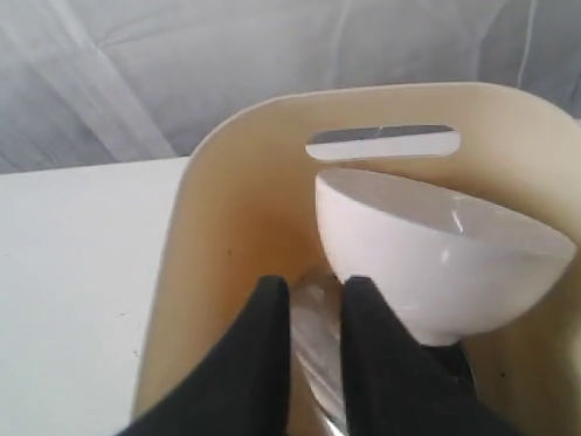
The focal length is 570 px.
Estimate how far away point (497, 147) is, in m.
0.261
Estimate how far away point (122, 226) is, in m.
0.420
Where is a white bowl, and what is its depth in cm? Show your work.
Location: (461, 263)
Edge pixels: (319, 230), (539, 298)
Apparent span = sqrt((539 - 319)**2 + (298 - 230)**2) = 230 px
Real span ~ 9.6 cm
Depth = focal length * real span / apparent span = 570 * 9.6 / 230 = 23.8 cm
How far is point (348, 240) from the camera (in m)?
0.247
